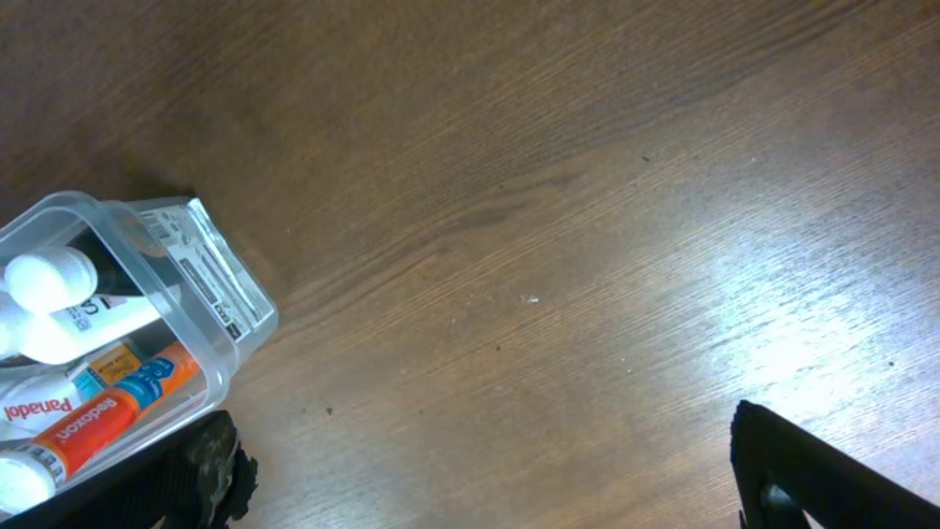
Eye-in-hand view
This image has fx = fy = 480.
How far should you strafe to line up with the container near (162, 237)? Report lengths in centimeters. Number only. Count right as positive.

-17.2

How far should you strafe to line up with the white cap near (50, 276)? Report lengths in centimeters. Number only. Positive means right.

-19.7

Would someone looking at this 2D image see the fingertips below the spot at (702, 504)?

no

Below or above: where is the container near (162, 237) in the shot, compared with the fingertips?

above

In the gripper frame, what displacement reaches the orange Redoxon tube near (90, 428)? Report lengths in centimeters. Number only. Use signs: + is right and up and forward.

-21.1, -12.3, 12.8

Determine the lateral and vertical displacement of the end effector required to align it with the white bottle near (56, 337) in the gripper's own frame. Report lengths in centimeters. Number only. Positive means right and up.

-21.7, -6.8

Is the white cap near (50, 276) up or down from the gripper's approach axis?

down

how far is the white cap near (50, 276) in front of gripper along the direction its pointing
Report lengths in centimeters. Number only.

12.7

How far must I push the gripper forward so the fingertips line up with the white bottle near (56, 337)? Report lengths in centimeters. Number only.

13.7

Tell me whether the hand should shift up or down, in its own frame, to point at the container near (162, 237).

down

